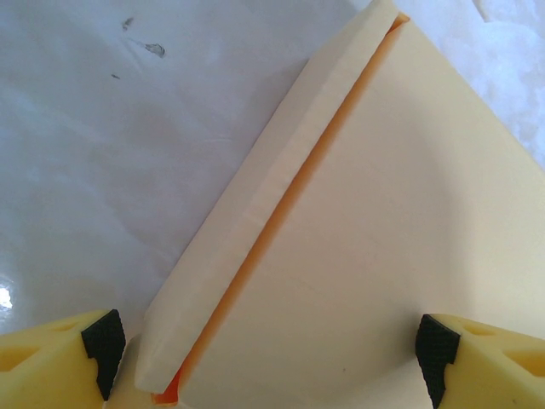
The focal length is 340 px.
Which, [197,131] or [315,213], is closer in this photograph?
[315,213]

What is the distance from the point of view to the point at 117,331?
9.1cm

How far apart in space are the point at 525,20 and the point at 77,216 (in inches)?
7.67

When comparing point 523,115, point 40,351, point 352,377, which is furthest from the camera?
point 523,115

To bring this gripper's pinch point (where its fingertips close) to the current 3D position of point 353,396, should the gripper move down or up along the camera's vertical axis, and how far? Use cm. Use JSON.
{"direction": "down", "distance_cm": 1.8}

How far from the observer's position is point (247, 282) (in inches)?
3.01

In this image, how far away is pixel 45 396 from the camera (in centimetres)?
6.4

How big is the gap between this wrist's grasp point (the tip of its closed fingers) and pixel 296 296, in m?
0.019

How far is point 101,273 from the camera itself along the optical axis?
0.324 feet

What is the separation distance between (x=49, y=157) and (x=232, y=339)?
0.227 ft

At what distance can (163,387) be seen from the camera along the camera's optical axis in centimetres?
7.3

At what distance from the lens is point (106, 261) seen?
9.9 centimetres

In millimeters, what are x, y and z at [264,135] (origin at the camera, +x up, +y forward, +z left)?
(22, 105, 1)

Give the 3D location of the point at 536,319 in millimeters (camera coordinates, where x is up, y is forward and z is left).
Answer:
(-37, 109, -88)

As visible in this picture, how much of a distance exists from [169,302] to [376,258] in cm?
5.5

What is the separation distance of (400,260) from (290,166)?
0.041m

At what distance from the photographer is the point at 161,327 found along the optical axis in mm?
78

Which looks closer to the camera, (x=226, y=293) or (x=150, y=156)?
(x=226, y=293)

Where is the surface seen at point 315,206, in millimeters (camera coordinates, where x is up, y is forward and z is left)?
(0, 80, -12)

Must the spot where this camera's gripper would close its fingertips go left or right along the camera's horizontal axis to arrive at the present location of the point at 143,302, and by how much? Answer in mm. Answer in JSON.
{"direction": "left", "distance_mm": 39}

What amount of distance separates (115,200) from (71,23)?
0.049 m

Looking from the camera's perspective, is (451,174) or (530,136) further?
(530,136)

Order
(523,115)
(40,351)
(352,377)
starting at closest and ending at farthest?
(40,351) → (352,377) → (523,115)

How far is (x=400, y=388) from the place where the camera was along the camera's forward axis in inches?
3.85

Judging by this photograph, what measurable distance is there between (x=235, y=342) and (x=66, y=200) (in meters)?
0.061

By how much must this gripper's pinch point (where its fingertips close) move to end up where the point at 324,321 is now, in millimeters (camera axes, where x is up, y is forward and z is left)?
(5, -9, -14)

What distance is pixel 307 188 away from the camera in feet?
0.258
